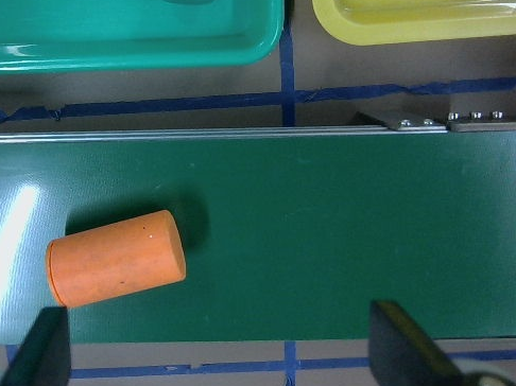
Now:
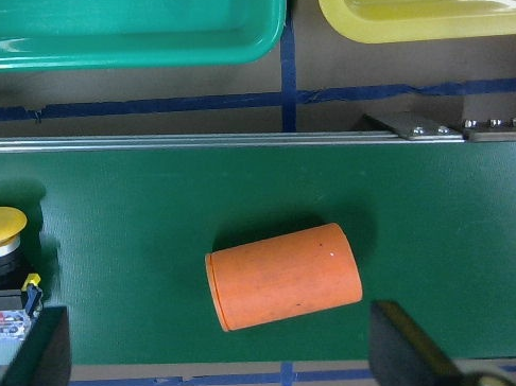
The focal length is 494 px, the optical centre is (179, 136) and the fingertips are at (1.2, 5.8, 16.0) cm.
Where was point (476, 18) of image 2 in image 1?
[461, 22]
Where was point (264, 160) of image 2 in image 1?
[261, 150]
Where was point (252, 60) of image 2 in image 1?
[253, 62]
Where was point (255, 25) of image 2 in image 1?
[256, 30]
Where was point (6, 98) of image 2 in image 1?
[29, 98]
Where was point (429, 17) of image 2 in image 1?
[416, 21]
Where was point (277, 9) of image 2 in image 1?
[276, 14]
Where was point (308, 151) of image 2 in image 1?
[300, 141]
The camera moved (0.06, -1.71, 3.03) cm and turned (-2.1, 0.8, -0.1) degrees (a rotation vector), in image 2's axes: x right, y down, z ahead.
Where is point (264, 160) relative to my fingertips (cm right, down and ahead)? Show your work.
In image 1: (261, 150)
Lens distortion: small
Without the rotation = (261, 150) rotated by (2.1, -0.8, 0.1) degrees = (254, 132)
Parallax in y = 132 − 160 = -28 px
Pixels from centre = 132 − 136 = -4 px
Depth = (focal length × move down − pixels from centre × move ahead) ÷ parallax = (494 × (-1.71) − (-4) × 3.03) ÷ (-28) = (-844.74 − (-12.12)) ÷ (-28) = -832.62 ÷ (-28) = 29.7 cm
Right of the camera = (x − centre x) × depth ÷ focal length = (264 − 179) × 29.7 ÷ 494 = 5.1 cm
Down from the camera = (y − centre y) × depth ÷ focal length = (160 − 136) × 29.7 ÷ 494 = 1.4 cm
Offset = (right, down, depth) − fingertips = (5.1, 1.4, 29.7) − (1.2, 5.8, 16.0) = (3.9, -4.4, 13.7) cm
Between the fingers? no
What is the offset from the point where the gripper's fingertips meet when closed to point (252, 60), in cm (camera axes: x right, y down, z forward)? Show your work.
In image 1: (253, 62)
Lens distortion: small, but the shift is too small to rely on once the turn is undone
Depth ≈ 32.1 cm
Right of the camera = (x − centre x) × depth ÷ focal length = (252 − 179) × 32.1 ÷ 494 = 4.7 cm
Down from the camera = (y − centre y) × depth ÷ focal length = (60 − 136) × 32.1 ÷ 494 = -4.9 cm
Offset = (right, down, depth) − fingertips = (4.7, -4.9, 32.1) − (1.2, 5.8, 16.0) = (3.5, -10.7, 16.1) cm
Between the fingers? no
